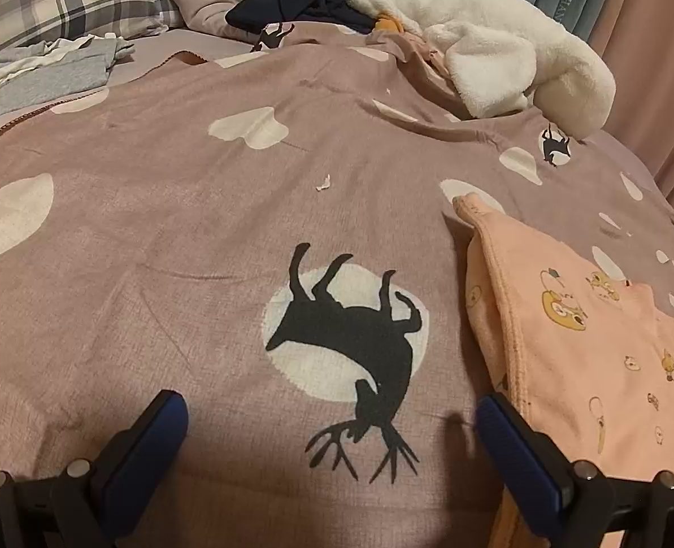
Where along the depth axis is pixel 165,149, counting from the camera? (Unit: metres)
0.196

Please report the distance between the lens and pixel 522,423. (Unit: metres)
0.083

Is pixel 149,238 less than 0.071 m out from the lens?
no

Give me the range from the camera to pixel 183,120. (Unit: metres)
0.231

For this image, determine the depth of pixel 183,407. (Unit: metres)
0.092

What's the depth of pixel 594,513 in this frame? (Unit: metres)
0.043

